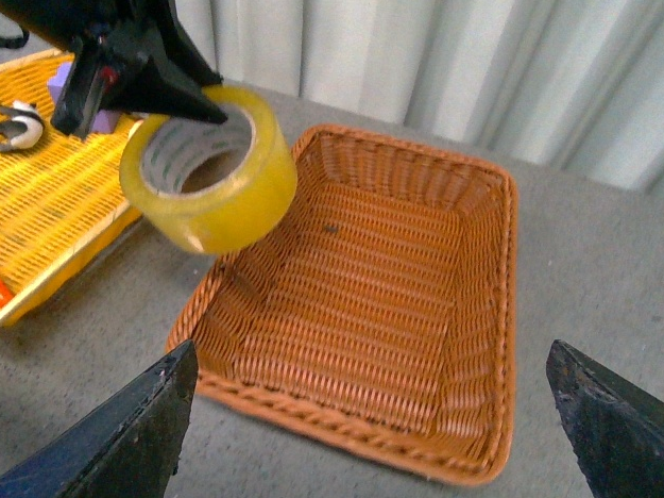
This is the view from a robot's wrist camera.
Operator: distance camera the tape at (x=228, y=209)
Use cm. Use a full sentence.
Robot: From where the picture was taken, the tape at (x=228, y=209) is about 26.0 cm away.
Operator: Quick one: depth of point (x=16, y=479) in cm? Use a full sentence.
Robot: The camera is separated from point (x=16, y=479) by 6.0 cm.
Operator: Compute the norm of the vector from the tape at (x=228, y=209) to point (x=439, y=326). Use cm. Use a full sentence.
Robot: In the real scene, the tape at (x=228, y=209) and point (x=439, y=326) are separated by 22.9 cm, point to point.
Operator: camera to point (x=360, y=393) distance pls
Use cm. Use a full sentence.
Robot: The distance between the camera and point (x=360, y=393) comes out to 33.9 cm.
